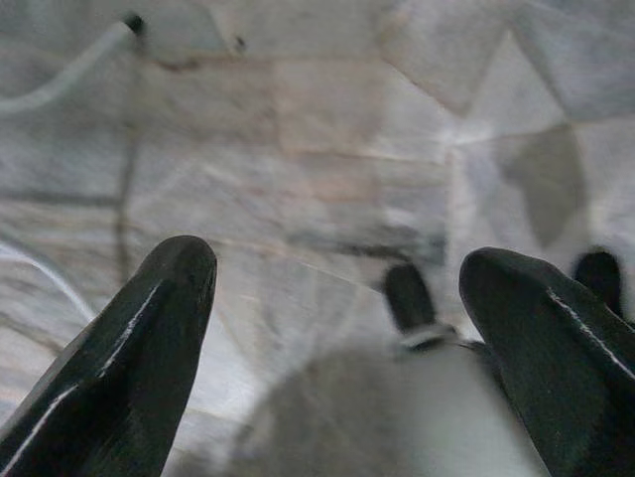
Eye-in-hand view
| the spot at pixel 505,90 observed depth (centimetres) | 59.5 |
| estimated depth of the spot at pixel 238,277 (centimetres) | 65.7 |
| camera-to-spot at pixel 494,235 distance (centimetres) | 60.0 |
